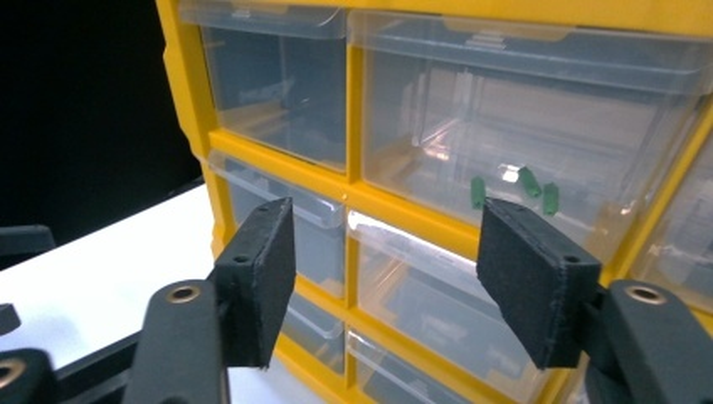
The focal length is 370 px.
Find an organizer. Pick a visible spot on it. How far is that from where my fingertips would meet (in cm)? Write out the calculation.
Where the fingertips would meet: at (384, 229), depth ~ 11.2 cm
Organizer: at (533, 115), depth ~ 12.9 cm
Ahead = object depth - fingertip depth = 12.9 - 11.2 = 1.7 cm
Right of the fingertips ~ 5.5 cm
Down from the fingertips ~ -3.9 cm
Distance = sqrt(ahead**2 + right**2 + down**2) = sqrt(1.7**2 + 5.5**2 + (-3.9)**2) = 7.0 cm
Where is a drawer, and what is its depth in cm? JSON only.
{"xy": [256, 187], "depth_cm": 22.8}
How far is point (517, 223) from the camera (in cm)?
9.0
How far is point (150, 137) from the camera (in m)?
1.101
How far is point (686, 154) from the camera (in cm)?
10.4
